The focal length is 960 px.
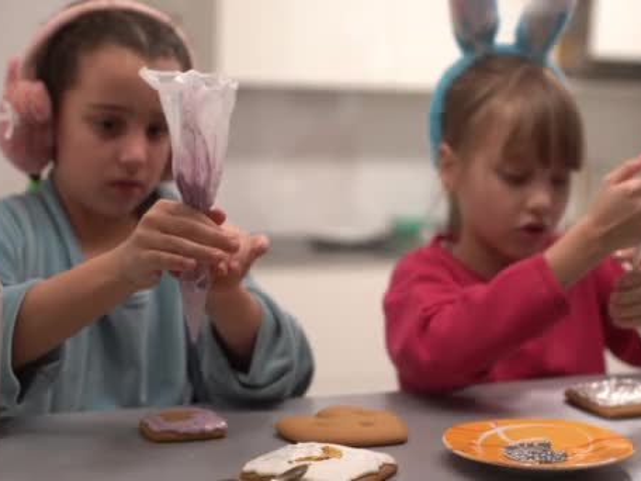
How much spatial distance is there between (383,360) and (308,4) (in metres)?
0.97

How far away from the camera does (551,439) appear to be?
0.82 meters

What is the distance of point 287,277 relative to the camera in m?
2.43

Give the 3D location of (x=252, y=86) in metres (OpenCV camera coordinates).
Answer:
(-0.20, -0.46, 2.85)

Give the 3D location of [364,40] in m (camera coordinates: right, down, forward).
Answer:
(0.12, -0.54, 2.60)

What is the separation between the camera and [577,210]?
3060mm

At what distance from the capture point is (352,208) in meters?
3.03

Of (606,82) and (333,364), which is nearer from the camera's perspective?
(333,364)

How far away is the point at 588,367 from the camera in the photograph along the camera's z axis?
1309mm

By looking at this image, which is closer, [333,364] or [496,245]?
[496,245]

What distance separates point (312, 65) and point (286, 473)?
1980 mm

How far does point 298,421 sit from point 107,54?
547 mm

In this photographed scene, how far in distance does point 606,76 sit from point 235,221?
1317 millimetres

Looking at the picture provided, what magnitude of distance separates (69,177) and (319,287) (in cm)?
134

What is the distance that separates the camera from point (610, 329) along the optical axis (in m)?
1.38

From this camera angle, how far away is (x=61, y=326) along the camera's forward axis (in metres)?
0.91

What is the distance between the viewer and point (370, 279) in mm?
2518

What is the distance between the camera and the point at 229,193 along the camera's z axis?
290cm

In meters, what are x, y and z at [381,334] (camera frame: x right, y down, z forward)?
(0.16, 0.25, 2.56)

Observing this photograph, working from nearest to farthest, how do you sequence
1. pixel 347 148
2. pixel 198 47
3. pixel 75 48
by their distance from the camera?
pixel 75 48, pixel 198 47, pixel 347 148

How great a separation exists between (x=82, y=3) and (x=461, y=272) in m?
0.61

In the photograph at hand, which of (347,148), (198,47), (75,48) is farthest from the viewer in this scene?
(347,148)

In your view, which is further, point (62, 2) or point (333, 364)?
point (333, 364)
